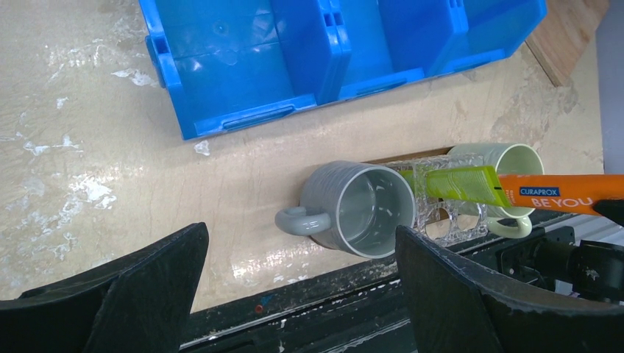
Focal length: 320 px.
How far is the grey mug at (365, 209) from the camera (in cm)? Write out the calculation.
True span ≈ 12.3 cm
Edge pixels: (302, 193), (413, 221)
Span in the image = √((413 - 302)² + (221 - 193)²) = 114 px
Depth = focal length · true span / span in the image = 320 · 12.3 / 114 = 34.5 cm
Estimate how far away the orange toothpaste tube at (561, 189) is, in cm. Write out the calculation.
True span ≈ 2.9 cm
Edge pixels: (561, 175), (561, 210)
Span in the image = 210 - 175 = 35 px
Depth = focal length · true span / span in the image = 320 · 2.9 / 35 = 26.5 cm
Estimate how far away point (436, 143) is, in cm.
47.7
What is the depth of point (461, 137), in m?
0.495
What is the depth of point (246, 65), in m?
0.363
